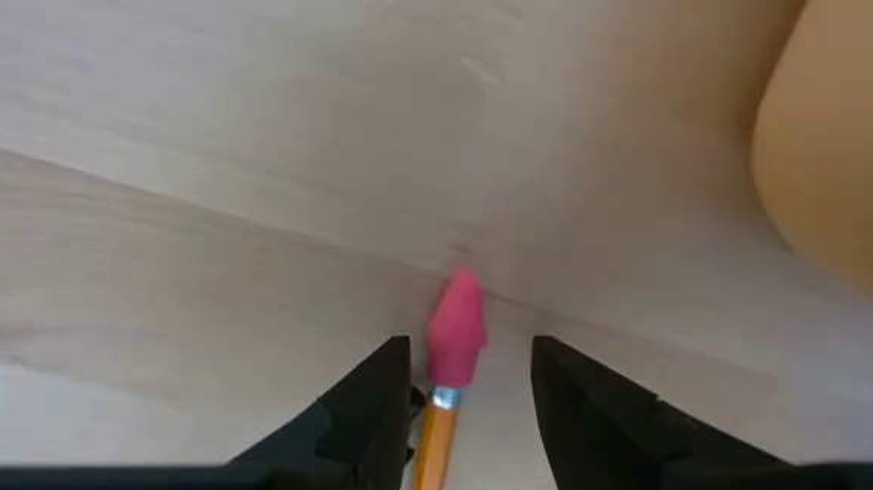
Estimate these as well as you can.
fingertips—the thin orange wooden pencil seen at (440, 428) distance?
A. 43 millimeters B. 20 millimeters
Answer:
B.
